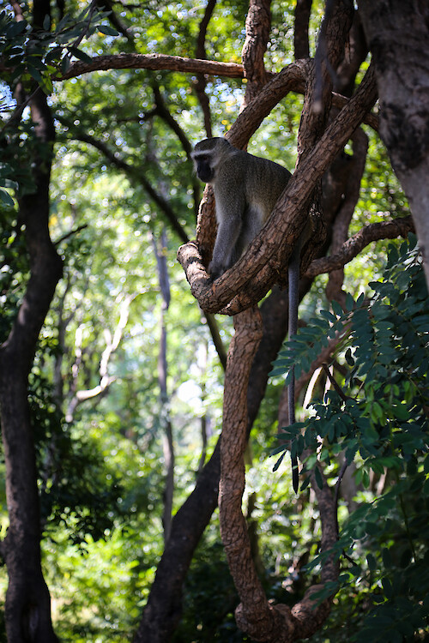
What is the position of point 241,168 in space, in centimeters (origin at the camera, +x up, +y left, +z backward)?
(81, -14, -321)

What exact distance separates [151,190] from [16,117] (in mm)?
3133

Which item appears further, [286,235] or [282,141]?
[282,141]

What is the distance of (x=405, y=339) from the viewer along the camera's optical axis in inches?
75.4

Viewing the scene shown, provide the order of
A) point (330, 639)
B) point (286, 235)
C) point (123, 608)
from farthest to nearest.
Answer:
point (123, 608) > point (330, 639) > point (286, 235)

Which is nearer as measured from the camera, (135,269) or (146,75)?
(146,75)

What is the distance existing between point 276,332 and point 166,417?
3.69 meters

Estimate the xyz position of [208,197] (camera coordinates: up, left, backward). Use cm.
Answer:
(71, 3, -344)

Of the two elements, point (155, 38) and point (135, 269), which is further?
point (135, 269)

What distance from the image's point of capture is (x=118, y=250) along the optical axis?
36.4 ft

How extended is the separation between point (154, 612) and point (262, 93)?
3272 mm

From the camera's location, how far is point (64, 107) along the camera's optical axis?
18.7 ft

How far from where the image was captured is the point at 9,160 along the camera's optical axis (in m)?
2.93

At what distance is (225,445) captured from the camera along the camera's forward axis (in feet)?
10.9

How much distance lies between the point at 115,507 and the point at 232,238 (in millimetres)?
2885

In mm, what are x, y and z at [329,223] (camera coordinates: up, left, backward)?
(775, -904, -4766)

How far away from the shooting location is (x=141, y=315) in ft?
41.8

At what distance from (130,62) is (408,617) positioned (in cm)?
321

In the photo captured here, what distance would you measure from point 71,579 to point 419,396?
692cm

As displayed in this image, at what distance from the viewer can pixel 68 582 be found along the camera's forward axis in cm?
756

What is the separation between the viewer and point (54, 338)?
495 centimetres

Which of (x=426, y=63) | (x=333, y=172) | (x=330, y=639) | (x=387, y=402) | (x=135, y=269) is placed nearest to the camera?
(x=426, y=63)

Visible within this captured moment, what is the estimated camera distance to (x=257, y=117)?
3.43 meters
